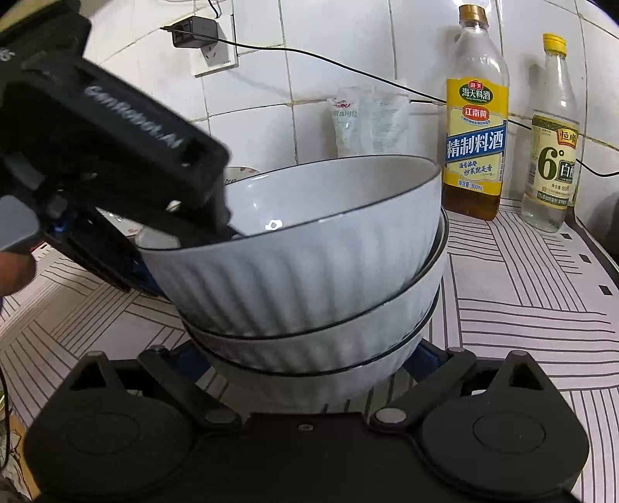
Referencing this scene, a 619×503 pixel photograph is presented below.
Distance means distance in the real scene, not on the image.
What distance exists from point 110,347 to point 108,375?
0.512 ft

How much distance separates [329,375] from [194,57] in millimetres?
530

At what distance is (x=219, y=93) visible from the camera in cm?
40.9

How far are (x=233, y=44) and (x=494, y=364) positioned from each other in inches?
19.68

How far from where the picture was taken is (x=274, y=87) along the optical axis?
384 mm

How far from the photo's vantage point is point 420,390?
0.07 metres

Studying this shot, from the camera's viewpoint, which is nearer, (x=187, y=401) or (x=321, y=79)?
(x=187, y=401)

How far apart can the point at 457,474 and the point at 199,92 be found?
558mm

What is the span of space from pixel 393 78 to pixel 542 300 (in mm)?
333

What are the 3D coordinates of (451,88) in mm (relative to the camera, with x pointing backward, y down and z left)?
(-256, -206, -165)

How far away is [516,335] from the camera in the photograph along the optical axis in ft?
0.52

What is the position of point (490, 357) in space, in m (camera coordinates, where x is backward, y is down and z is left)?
(-0.149, 0.057, -0.115)

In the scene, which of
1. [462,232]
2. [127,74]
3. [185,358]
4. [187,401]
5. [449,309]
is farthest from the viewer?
[127,74]

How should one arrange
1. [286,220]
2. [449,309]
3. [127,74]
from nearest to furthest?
[286,220] → [449,309] → [127,74]

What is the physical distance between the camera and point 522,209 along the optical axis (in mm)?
307

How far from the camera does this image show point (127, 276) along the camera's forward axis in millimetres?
141

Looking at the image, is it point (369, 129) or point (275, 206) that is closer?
point (275, 206)

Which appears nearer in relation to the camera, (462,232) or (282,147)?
(462,232)

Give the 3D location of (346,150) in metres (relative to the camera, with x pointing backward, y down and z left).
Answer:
(-0.355, -0.153, -0.050)

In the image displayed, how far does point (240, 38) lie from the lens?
1.126ft

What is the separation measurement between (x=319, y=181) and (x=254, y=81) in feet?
1.13

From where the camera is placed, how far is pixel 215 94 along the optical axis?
0.41m

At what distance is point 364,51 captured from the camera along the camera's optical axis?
31.6 centimetres
